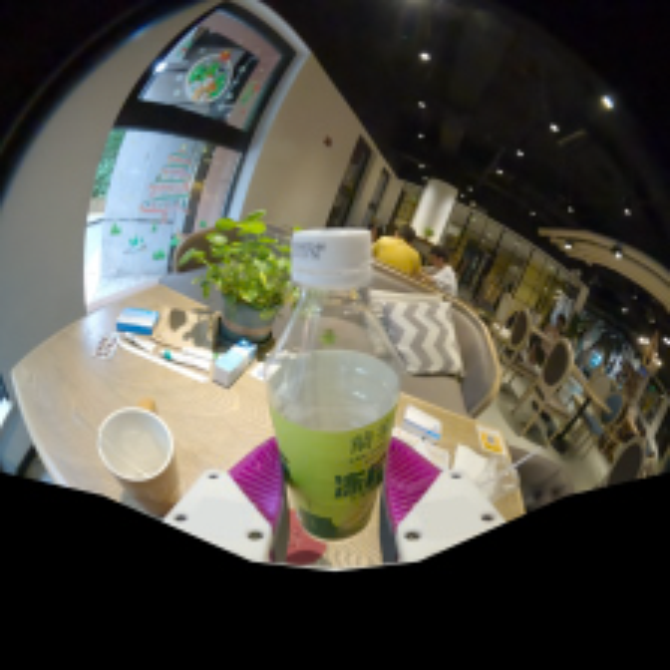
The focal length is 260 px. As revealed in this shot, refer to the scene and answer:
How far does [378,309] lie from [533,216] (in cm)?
579.3

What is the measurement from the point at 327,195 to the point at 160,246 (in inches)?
93.32

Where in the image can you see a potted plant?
[249, 276]

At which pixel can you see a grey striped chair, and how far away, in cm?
[477, 360], 122.7 cm

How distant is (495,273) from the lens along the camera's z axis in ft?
17.710

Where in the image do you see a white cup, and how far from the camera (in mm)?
(136,450), 208 mm

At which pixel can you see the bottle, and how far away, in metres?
(333, 405), 0.084 metres

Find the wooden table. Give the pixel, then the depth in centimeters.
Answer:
(210, 405), 41.3 centimeters

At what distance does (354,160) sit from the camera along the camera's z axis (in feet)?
11.198

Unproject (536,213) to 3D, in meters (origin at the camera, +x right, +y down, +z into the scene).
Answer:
(3.819, -2.283, 3.411)

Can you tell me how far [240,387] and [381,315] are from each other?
970 mm

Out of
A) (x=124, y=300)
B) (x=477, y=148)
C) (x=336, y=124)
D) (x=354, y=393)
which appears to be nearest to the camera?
(x=354, y=393)

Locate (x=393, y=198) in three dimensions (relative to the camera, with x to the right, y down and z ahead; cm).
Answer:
(135.5, -322.2, 556.5)

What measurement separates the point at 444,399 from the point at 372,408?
1148 millimetres

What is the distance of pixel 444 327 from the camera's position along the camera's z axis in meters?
1.280

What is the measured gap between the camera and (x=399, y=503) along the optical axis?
77mm

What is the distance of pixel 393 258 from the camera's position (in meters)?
2.184

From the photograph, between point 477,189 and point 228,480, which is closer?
point 228,480

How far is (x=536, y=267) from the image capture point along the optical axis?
16.027 ft

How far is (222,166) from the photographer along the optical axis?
1.384 meters

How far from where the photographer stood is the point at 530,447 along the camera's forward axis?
6.183 feet

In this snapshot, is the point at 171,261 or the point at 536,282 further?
the point at 536,282
